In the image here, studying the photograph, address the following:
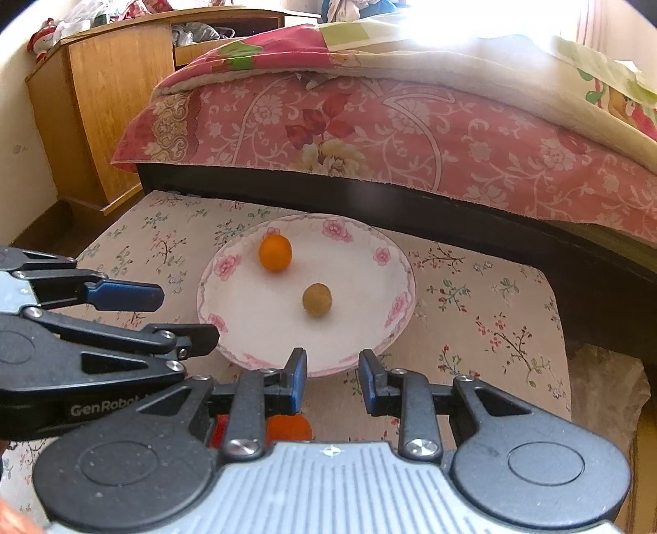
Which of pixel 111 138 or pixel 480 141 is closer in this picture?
pixel 480 141

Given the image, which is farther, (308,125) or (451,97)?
(308,125)

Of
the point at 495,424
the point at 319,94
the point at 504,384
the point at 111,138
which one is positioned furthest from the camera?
the point at 111,138

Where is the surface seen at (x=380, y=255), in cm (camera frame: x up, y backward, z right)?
(2.7, -28.4, 4.6)

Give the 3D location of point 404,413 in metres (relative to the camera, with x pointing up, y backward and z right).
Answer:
(-0.033, -0.074, 0.019)

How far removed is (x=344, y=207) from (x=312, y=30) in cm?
23.0

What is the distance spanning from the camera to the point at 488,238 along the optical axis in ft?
0.994

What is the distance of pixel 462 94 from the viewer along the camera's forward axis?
25.1cm

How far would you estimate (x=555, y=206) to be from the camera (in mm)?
249

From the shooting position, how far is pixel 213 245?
33.3 cm

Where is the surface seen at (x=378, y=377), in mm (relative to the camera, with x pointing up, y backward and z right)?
(-33, -105, 17)

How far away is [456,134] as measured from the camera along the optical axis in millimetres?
262

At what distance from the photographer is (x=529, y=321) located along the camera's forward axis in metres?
0.248

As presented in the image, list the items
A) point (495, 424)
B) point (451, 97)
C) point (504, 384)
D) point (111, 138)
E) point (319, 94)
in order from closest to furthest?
1. point (495, 424)
2. point (504, 384)
3. point (451, 97)
4. point (319, 94)
5. point (111, 138)

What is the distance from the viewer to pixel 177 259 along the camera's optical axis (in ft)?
1.041

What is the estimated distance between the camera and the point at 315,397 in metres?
0.214

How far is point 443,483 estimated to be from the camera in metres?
0.046

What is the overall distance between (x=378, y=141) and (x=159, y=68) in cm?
80.2

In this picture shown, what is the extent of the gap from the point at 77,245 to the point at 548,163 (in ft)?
3.831

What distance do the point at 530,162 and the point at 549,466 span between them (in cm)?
30.0

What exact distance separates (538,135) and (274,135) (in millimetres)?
296

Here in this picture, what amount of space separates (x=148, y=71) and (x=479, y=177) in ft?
2.933

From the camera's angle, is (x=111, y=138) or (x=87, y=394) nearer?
(x=87, y=394)
